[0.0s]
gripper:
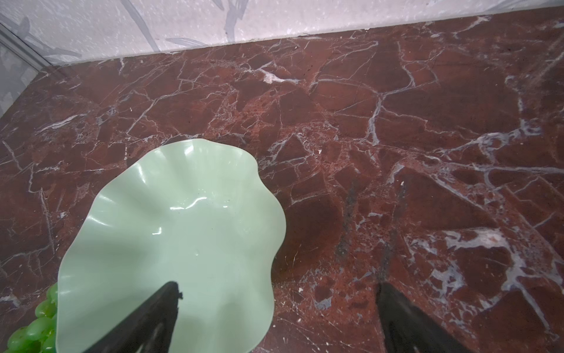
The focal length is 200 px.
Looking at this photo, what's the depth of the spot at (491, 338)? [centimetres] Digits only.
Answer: 16.4
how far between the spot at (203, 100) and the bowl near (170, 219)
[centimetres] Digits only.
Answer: 20.5
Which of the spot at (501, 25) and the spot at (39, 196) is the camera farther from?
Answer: spot at (39, 196)
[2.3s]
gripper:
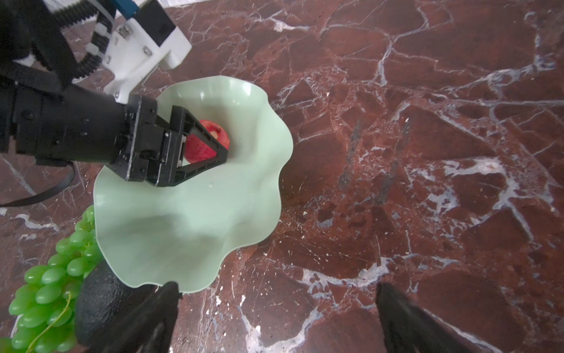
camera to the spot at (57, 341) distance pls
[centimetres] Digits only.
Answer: 21.1
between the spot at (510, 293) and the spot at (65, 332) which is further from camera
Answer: spot at (65, 332)
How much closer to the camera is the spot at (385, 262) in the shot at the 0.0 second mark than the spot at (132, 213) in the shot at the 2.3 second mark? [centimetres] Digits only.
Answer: 3.7
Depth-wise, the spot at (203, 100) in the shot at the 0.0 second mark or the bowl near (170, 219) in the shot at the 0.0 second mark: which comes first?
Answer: bowl near (170, 219) in the shot at the 0.0 second mark
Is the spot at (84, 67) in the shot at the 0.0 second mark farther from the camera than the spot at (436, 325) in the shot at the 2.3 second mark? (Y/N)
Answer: Y.
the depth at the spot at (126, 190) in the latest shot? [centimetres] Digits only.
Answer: 23.9
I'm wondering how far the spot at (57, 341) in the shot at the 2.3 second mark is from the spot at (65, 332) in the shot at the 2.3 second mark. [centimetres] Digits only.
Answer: 0.8
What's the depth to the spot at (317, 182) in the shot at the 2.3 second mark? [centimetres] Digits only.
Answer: 23.6
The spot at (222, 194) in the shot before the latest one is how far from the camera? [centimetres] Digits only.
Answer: 24.7
